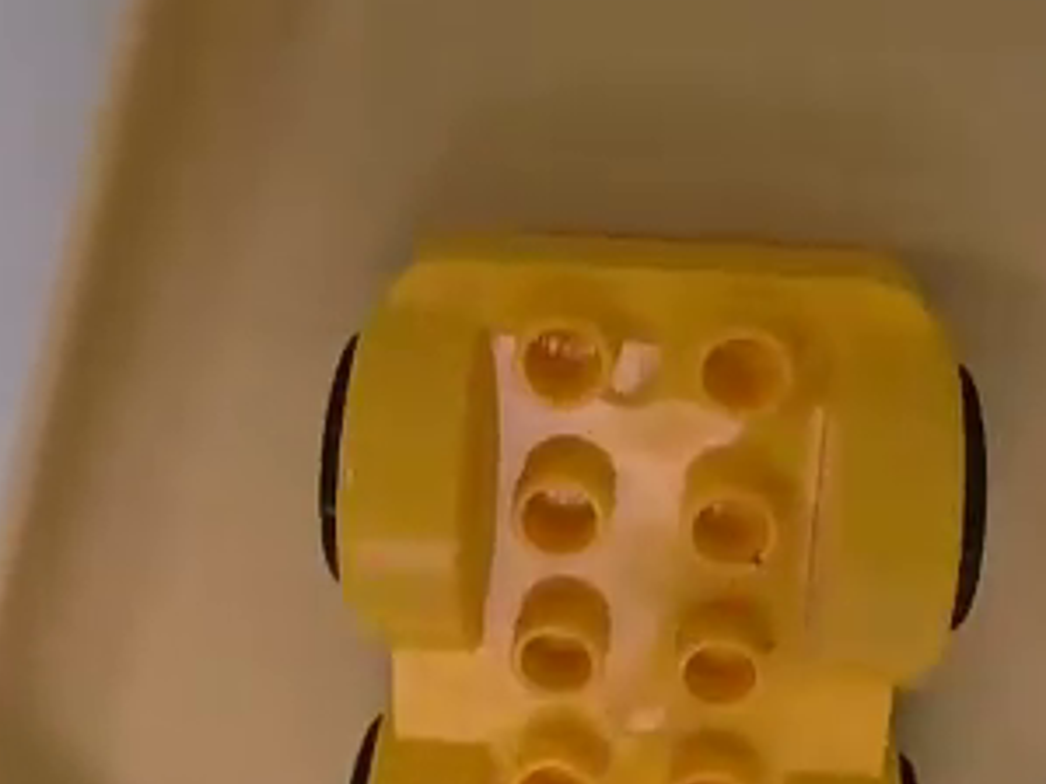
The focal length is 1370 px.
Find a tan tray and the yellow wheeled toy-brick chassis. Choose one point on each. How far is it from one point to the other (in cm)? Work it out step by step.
Tan tray: pixel (743, 19), depth ~ 13.9 cm
Yellow wheeled toy-brick chassis: pixel (638, 638), depth ~ 14.0 cm
Difference in the image plane ~ 6.4 cm
Depth difference = 14.0 - 13.9 = 0.1 cm
Total distance = sqrt(difference in the image plane**2 + depth difference**2) = sqrt(6.4**2 + 0.1**2) = 6.4 cm
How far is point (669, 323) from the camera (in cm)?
13.0
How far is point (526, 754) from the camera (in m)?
0.145
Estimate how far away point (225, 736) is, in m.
0.174
